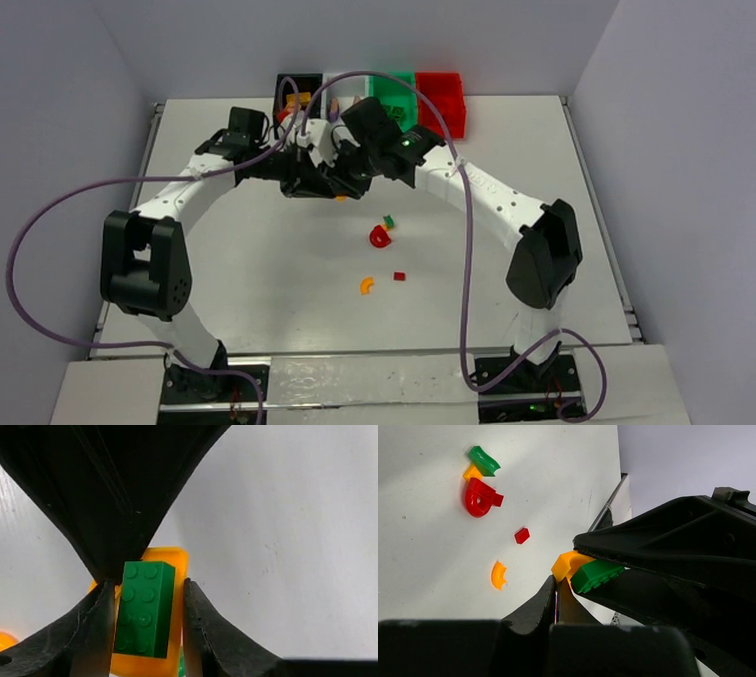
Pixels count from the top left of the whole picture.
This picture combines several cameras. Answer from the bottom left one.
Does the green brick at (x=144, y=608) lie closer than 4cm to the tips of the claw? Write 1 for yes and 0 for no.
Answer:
1
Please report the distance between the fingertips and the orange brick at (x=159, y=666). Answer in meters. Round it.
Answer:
0.03
